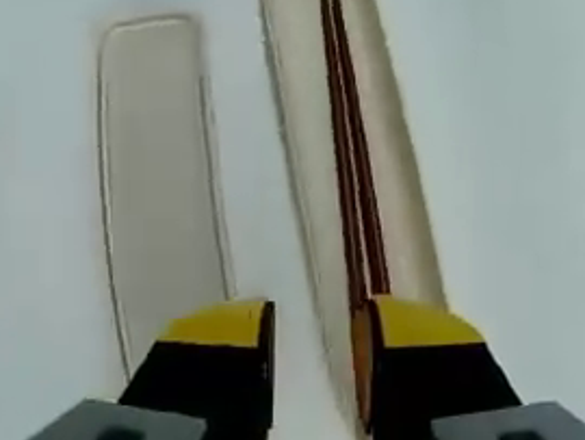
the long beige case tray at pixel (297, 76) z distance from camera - 20.5 cm
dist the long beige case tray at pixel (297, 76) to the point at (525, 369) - 19.0 cm
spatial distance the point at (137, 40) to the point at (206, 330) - 16.0 cm
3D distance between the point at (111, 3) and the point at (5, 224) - 12.5 cm
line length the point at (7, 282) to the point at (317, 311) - 14.6 cm
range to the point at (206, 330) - 10.2 cm
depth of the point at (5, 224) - 19.2 cm
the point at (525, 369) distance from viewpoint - 21.0 cm
